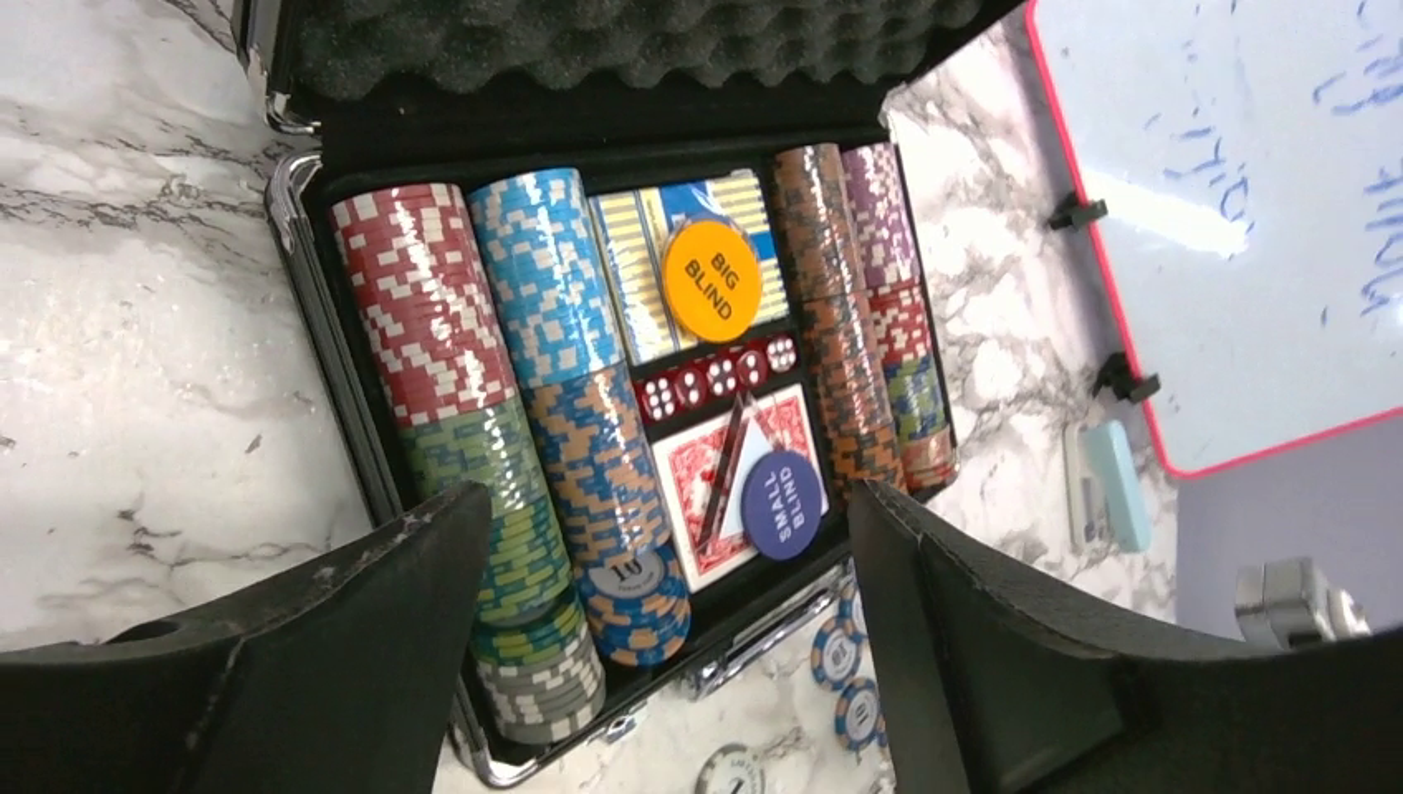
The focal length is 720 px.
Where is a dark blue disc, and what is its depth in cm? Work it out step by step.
Position in the image: (781, 492)
Edges: (781, 450), (781, 559)
Apparent span = 559 - 450 = 109 px
Actual span: about 4.7 cm
Distance from the camera = focal length * actual span / apparent span = 720 * 4.7 / 109 = 31.0 cm
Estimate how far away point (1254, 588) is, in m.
0.250
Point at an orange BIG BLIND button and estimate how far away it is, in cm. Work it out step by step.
Position in the image: (708, 257)
Edges: (712, 220), (712, 341)
Apparent span = 341 - 220 = 121 px
Actual span: about 4.9 cm
Distance from the camera = focal length * actual span / apparent span = 720 * 4.9 / 121 = 29.2 cm
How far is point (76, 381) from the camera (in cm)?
19.2
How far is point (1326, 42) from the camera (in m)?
0.498
